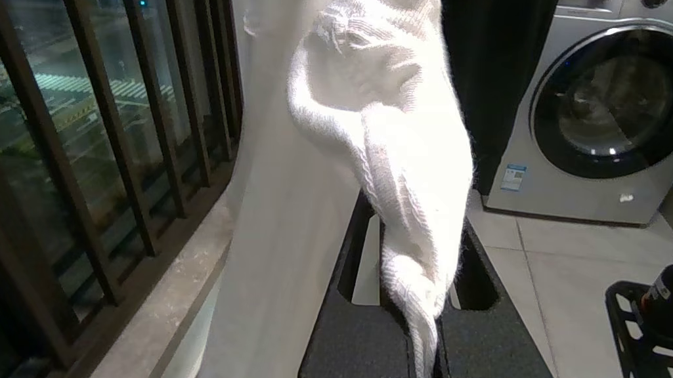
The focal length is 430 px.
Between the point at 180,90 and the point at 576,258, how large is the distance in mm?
1281

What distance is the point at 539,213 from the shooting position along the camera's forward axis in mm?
1486

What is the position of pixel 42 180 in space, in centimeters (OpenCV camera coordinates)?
(-41.1, -1.1, 62.8)

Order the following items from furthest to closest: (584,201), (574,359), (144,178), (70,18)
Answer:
(584,201) → (574,359) → (144,178) → (70,18)

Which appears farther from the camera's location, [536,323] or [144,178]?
[536,323]

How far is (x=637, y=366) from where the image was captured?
51.2 centimetres

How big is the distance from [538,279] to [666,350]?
777 millimetres

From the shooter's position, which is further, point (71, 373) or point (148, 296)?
point (148, 296)

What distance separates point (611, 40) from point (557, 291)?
72.8 cm

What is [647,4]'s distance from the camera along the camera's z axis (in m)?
1.06

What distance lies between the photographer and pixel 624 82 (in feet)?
3.87

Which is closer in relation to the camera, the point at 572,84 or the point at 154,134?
the point at 154,134

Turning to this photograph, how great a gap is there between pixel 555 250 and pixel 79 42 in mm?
1400

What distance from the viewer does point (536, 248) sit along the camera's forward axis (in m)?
1.40

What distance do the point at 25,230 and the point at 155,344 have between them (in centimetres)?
29.7

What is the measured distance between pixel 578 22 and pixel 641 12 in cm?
15.6

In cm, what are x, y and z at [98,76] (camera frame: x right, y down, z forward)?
(-35.9, -17.1, 67.7)

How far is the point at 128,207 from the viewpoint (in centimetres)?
82.9

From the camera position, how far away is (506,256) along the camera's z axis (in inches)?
53.49

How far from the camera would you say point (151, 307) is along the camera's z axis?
840 mm

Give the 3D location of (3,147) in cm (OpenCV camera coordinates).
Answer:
(-40.9, -5.1, 55.6)

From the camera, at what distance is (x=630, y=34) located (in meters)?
1.10

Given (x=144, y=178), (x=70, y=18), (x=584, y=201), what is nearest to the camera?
(x=70, y=18)
